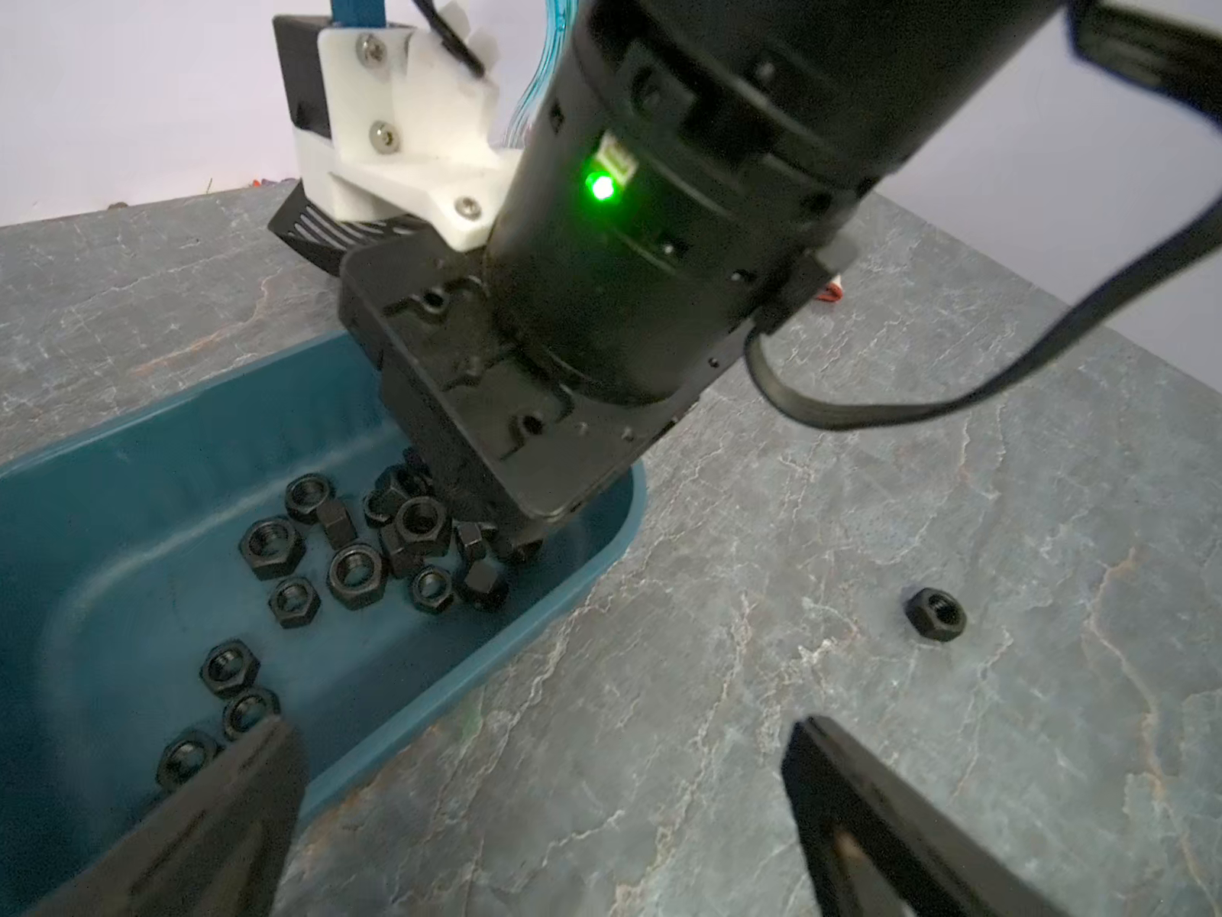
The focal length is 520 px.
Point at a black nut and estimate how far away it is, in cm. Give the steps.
Location: (354, 575)
Edges: (351, 545), (362, 607)
Span in pixels = √((362 - 351)² + (607 - 545)²) = 63 px
Real span ≈ 2.7 cm
Distance = focal length × real span / span in pixels = 520 × 2.7 / 63 = 22.3 cm
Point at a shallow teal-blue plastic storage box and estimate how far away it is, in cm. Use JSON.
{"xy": [53, 603], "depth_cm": 21.4}
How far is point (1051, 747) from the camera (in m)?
0.227
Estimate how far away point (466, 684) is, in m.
0.160
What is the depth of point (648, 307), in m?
0.087
